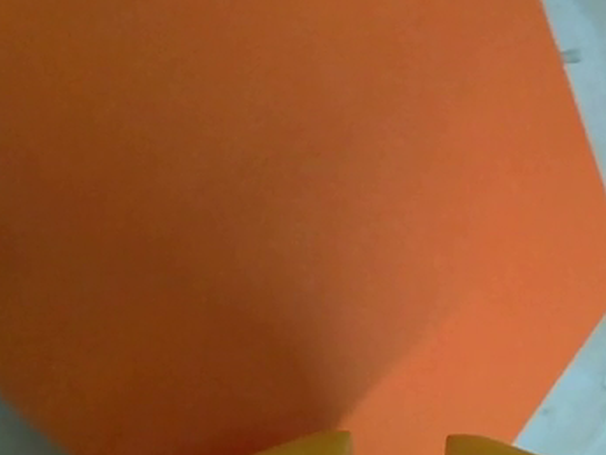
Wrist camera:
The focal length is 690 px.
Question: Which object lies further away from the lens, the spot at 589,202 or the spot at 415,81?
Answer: My answer is the spot at 589,202.

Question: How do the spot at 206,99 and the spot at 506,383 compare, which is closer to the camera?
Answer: The spot at 206,99, I think.

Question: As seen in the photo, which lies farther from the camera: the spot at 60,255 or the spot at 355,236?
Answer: I think the spot at 355,236.

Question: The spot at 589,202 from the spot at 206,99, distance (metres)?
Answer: Just about 0.083 metres.

